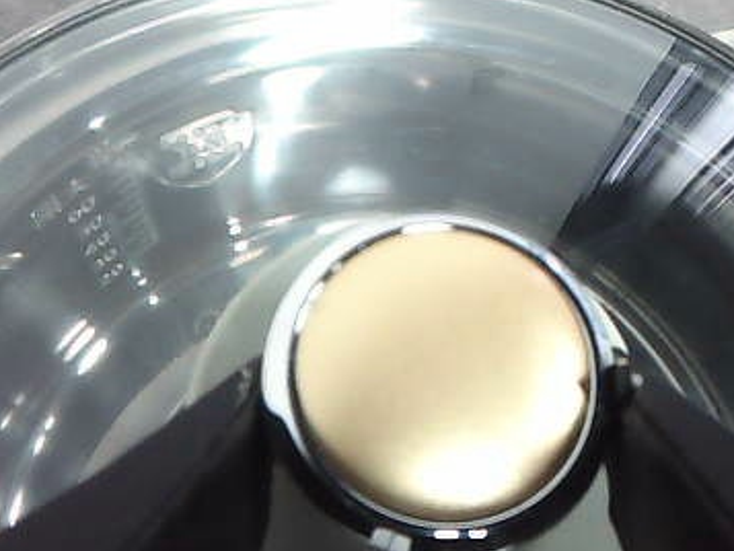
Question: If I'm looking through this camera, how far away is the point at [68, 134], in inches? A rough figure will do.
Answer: 8 inches.

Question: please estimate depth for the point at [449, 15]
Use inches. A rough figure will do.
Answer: 9 inches.

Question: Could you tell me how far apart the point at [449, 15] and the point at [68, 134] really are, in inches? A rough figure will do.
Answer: 4 inches.

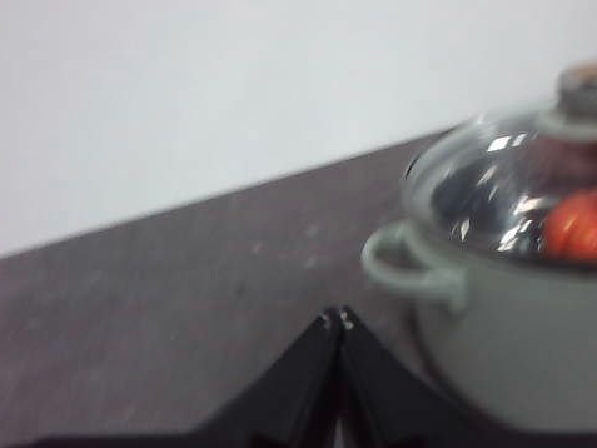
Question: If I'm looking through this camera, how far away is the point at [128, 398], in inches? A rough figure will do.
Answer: 18 inches.

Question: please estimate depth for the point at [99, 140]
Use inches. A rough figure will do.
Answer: 30 inches.

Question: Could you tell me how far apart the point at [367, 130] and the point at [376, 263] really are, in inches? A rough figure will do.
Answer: 22 inches.

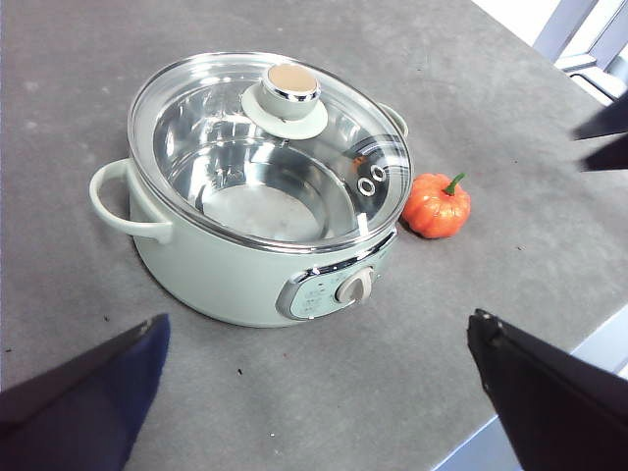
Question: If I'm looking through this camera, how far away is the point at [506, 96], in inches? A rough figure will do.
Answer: 33 inches.

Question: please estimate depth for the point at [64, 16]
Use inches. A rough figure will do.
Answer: 26 inches.

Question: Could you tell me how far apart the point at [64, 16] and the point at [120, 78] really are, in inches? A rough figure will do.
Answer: 7 inches.

